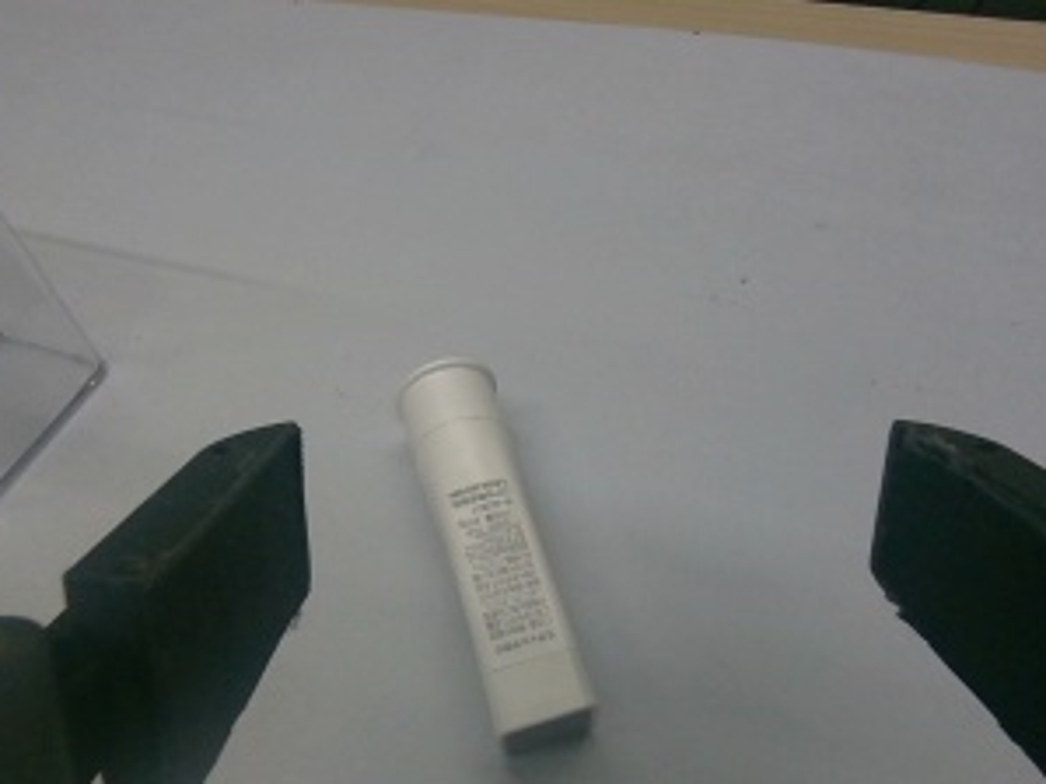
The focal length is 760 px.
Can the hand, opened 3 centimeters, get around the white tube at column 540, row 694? yes
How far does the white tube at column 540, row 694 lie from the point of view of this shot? 14.2 centimeters
